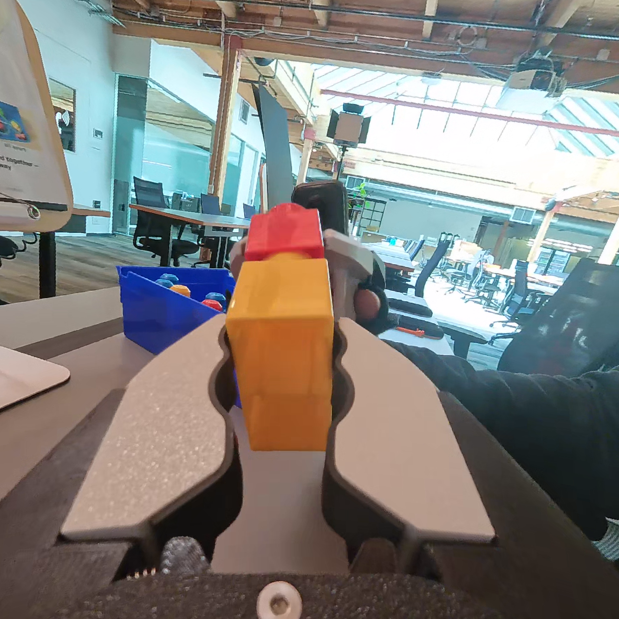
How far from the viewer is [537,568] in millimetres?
56

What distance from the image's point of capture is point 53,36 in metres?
4.824

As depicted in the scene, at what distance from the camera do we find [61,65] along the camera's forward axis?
5.025 meters

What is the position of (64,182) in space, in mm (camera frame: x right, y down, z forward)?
(-273, -135, 414)

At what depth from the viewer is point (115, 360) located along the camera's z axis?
1.494ft

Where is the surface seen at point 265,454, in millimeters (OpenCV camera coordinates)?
(-44, 141, 338)

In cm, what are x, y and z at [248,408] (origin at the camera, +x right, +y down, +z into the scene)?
(-2.2, 3.6, 12.6)

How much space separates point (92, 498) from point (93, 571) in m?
0.013

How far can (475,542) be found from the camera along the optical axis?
5.9 cm

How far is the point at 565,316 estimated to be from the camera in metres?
1.192

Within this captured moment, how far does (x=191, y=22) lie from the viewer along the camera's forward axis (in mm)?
5360

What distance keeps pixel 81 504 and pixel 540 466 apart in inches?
15.24

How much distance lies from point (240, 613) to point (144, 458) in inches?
1.42

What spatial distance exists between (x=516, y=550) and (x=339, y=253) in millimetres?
148

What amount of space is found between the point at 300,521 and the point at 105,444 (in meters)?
0.240

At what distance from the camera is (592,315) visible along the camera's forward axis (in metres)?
1.084

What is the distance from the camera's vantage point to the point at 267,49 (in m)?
5.311
